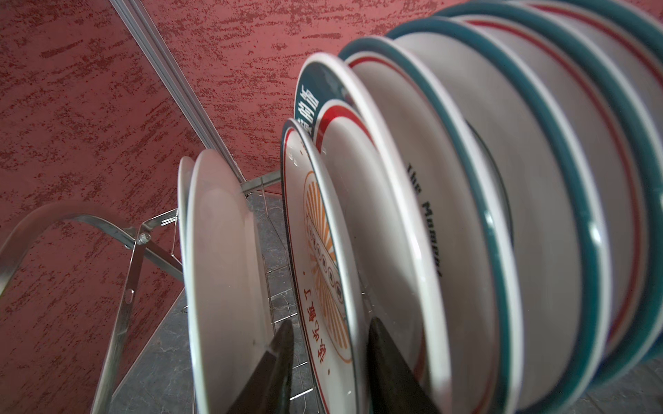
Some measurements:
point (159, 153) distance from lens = 0.519 m
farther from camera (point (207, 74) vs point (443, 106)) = point (207, 74)
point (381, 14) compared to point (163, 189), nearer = point (381, 14)
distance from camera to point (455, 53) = 0.086 m
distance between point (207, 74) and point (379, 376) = 0.585 m
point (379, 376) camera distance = 0.066 m
